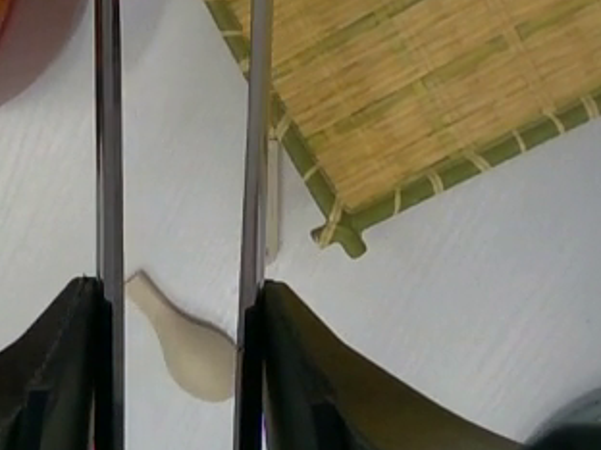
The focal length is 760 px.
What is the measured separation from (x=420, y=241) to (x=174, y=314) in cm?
11.9

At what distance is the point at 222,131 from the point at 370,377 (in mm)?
254

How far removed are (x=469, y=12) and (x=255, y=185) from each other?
0.12 metres

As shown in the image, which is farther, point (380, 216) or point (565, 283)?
point (565, 283)

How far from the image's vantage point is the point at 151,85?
1.104ft

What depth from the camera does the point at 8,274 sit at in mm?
357

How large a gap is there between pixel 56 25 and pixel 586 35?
21.7 centimetres

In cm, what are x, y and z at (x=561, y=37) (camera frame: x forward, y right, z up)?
(32.6, 10.6, 7.8)

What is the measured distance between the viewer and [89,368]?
12.3 cm

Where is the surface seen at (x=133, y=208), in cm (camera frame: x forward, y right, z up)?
(34.9, -7.9, 0.8)

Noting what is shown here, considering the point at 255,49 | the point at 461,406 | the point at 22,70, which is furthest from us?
the point at 461,406

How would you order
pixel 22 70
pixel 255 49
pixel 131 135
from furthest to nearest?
pixel 131 135 → pixel 255 49 → pixel 22 70

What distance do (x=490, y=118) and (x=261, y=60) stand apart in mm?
100

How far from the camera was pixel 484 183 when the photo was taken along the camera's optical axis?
0.34 m

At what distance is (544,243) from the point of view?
0.35m

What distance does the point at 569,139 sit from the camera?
1.119ft

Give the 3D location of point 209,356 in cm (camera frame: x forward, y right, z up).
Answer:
(36.2, -4.4, -6.3)

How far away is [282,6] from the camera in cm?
32.3

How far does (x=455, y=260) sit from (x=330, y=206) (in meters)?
0.07

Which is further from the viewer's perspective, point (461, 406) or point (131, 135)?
point (461, 406)

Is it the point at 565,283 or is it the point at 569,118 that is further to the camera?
the point at 565,283

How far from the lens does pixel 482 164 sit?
13.04 inches

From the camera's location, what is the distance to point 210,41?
332 millimetres
